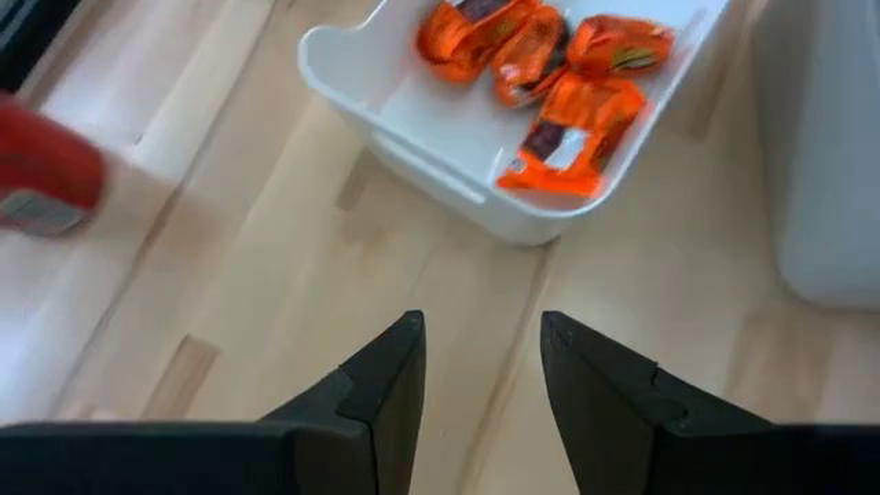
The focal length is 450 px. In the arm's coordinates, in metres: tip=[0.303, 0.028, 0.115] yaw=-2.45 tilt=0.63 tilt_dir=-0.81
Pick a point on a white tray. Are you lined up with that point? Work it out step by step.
White tray: pixel (444, 136)
Where the gripper would land if lowered vertically: (478, 355)
Error right in the picture ≈ -0.015 m
Error up in the picture ≈ 0.119 m
Picture right, in the arm's axes = (cos(yaw), sin(yaw)) = (cos(-2.45), sin(-2.45)) = (-0.770, -0.638)
Picture up, in the arm's axes = (-sin(yaw), cos(yaw)) = (0.638, -0.770)
Move = error right × picture right + error up × picture up = -0.015 × (-0.770, -0.638) + 0.119 × (0.638, -0.770) = (0.087, -0.082) m
Goal = tip + move = (0.303, 0.028) + (0.087, -0.082) = (0.390, -0.054) m
Distance to move = √(0.087² + (-0.082)²) = 0.120 m
Lined up (within 0.02 m)? 0.120 ≥ 0.02, so no
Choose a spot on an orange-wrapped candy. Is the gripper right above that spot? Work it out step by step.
Orange-wrapped candy: pixel (622, 47)
Where the gripper would land if lowered vertically: (478, 355)
Error right in the picture ≈ 0.077 m
Error up in the picture ≈ 0.151 m
Picture right, in the arm's axes = (cos(yaw), sin(yaw)) = (cos(-2.45), sin(-2.45)) = (-0.770, -0.638)
Picture up, in the arm's axes = (-sin(yaw), cos(yaw)) = (0.638, -0.770)
Move = error right × picture right + error up × picture up = 0.077 × (-0.770, -0.638) + 0.151 × (0.638, -0.770) = (0.037, -0.165) m
Goal = tip + move = (0.303, 0.028) + (0.037, -0.165) = (0.340, -0.137) m
Distance to move = √(0.037² + (-0.165)²) = 0.169 m
Lined up (within 0.02 m)? 0.169 ≥ 0.02, so no
